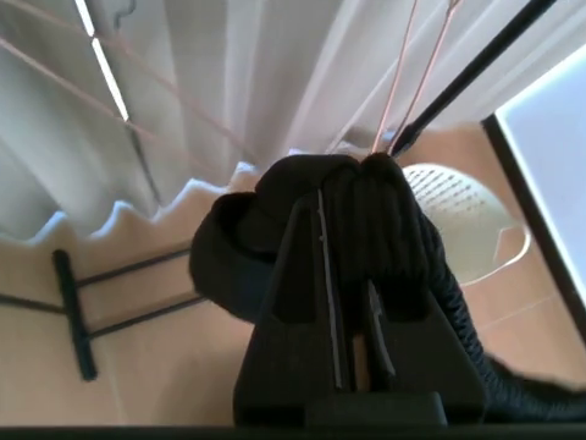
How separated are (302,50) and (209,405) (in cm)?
105.7

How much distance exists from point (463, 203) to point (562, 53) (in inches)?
23.55

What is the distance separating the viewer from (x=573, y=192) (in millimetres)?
1462

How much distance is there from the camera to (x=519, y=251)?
1324mm

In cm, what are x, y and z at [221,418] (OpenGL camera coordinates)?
(-22.1, -61.7, -124.1)

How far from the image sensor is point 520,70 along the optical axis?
4.468 feet

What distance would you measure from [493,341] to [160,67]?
1.46 meters

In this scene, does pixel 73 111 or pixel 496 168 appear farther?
pixel 496 168

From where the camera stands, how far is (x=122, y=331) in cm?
126.3

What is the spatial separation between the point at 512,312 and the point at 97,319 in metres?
1.51

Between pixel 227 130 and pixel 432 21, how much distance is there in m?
0.56

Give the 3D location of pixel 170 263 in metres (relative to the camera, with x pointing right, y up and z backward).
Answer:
(-0.410, -0.145, -1.352)

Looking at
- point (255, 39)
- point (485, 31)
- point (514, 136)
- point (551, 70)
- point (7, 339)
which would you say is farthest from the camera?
point (514, 136)

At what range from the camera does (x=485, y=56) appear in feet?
1.57

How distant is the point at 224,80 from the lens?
2.738 feet

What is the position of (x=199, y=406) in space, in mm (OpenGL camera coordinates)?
(-289, -578, -1241)

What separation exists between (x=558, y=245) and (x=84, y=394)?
178.2 cm

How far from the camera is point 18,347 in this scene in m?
1.20

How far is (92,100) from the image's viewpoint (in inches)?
29.83

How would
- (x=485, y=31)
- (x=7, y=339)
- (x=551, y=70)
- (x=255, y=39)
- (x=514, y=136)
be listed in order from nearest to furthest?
(x=255, y=39), (x=485, y=31), (x=7, y=339), (x=551, y=70), (x=514, y=136)

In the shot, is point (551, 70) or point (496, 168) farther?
point (496, 168)

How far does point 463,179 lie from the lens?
1.32 meters

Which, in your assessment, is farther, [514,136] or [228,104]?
[514,136]
